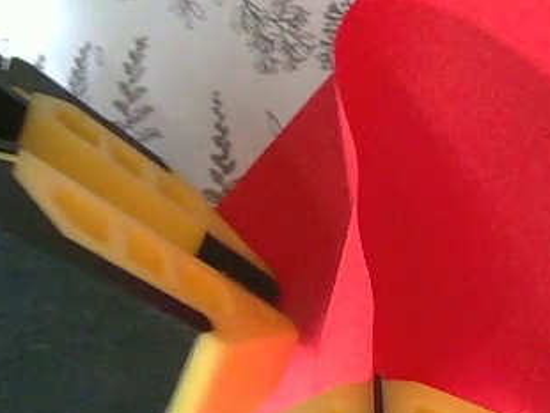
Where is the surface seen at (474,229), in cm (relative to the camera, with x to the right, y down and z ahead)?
(3.7, 0.4, 12.5)

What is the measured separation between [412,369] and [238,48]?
0.08 meters

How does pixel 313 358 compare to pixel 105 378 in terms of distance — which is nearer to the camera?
pixel 105 378

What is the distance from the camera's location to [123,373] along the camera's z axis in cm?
10.0

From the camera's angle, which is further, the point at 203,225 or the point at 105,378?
the point at 203,225

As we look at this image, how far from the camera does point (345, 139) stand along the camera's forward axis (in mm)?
142

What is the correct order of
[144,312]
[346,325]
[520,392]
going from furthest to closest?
1. [346,325]
2. [520,392]
3. [144,312]

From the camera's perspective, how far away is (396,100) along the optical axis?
134 mm

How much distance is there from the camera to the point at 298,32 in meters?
0.15

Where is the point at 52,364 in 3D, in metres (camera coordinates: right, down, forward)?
(-0.029, 0.020, 0.096)

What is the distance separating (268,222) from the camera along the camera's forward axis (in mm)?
154

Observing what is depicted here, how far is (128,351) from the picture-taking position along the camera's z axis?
99 mm

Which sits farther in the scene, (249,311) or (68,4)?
(68,4)

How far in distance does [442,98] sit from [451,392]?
0.06m

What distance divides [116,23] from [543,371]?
5.23 inches

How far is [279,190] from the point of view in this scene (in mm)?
153

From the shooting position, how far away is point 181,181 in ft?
0.52

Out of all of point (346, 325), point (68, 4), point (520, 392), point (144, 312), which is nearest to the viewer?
point (144, 312)

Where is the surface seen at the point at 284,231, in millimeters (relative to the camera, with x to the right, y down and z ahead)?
(2, 5, 151)

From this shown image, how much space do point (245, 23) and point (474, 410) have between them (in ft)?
0.35

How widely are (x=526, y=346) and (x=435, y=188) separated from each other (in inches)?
1.29

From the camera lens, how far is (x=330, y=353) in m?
0.14

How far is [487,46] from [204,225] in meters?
0.07
